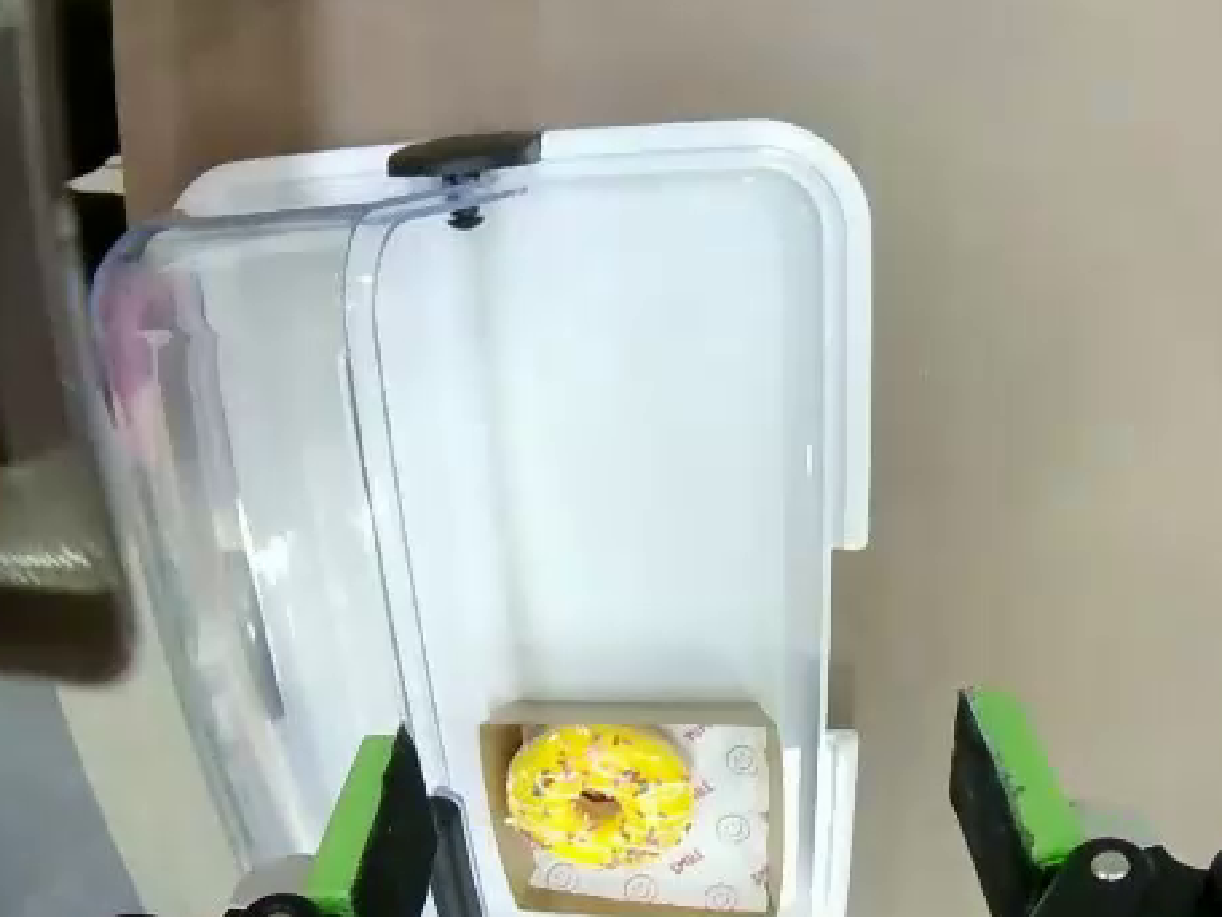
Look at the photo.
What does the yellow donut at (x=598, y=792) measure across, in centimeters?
9 cm
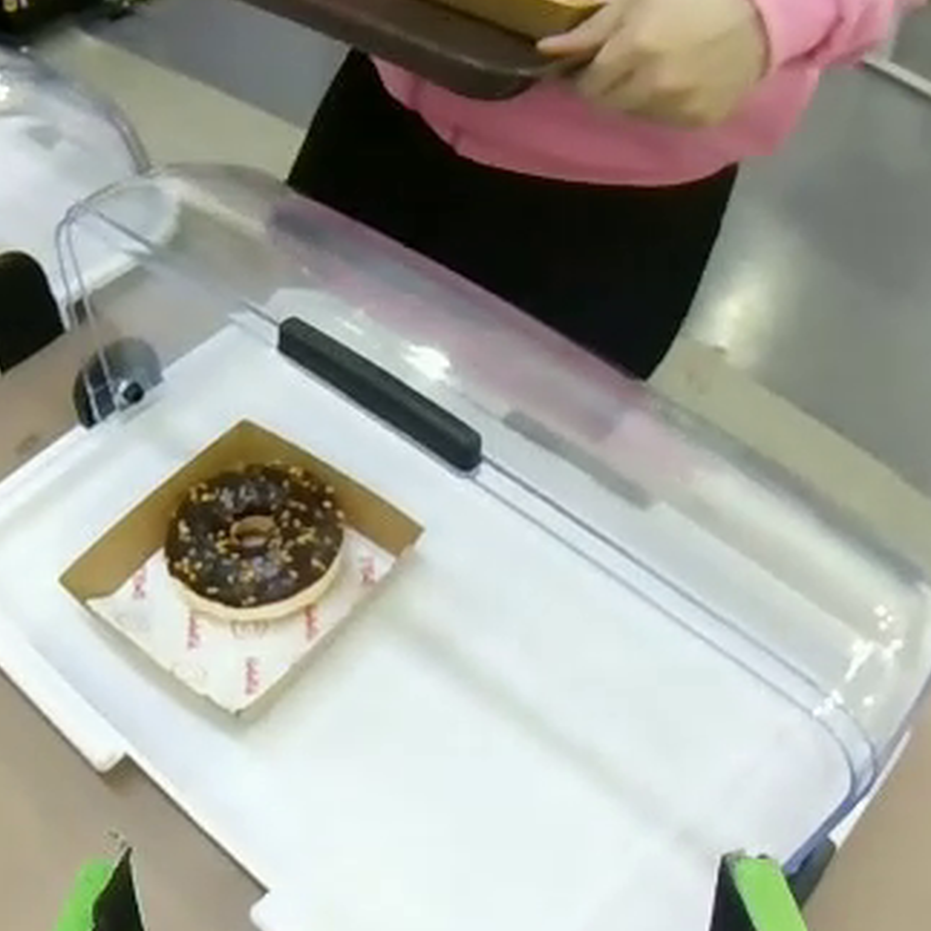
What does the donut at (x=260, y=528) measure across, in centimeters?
9 cm
